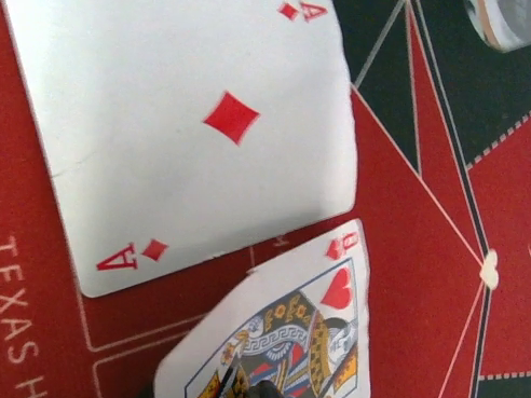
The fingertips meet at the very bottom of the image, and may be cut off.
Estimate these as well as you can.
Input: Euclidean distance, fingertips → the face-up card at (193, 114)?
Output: about 6.5 centimetres
